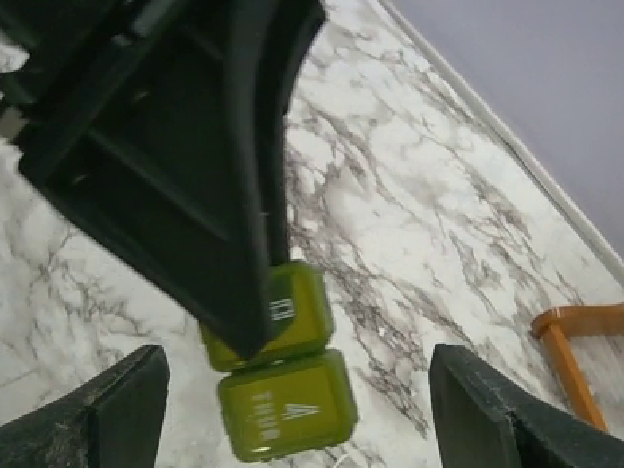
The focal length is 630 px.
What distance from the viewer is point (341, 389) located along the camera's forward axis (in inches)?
7.54

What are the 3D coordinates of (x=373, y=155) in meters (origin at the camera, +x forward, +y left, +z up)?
(0.632, -0.061, 0.078)

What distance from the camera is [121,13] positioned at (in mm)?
177

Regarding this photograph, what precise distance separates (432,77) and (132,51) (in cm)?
63.6

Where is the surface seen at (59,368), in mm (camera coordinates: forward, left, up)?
(392, 159, -85)

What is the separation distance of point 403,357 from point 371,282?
7.1 cm

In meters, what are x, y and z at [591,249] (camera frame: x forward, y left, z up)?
(0.669, -0.302, -0.017)

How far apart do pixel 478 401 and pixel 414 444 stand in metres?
0.37

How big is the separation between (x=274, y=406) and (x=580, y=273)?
528mm

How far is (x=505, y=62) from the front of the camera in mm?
748

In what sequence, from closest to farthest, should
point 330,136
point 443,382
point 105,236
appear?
point 443,382 < point 105,236 < point 330,136

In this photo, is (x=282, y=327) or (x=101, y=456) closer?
(x=101, y=456)

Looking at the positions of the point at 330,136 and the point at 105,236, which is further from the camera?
the point at 330,136

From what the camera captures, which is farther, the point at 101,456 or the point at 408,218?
the point at 408,218

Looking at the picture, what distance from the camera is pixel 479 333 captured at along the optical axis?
535 millimetres

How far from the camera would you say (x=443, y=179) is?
0.65 meters

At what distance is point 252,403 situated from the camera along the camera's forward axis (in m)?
0.19

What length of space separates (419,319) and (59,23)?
15.82 inches

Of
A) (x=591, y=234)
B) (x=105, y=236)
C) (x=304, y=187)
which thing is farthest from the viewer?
(x=591, y=234)

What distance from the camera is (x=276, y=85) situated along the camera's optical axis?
8.52 inches

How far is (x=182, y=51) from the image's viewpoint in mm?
181

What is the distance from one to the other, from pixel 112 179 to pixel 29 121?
0.088 feet

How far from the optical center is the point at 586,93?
26.64 inches
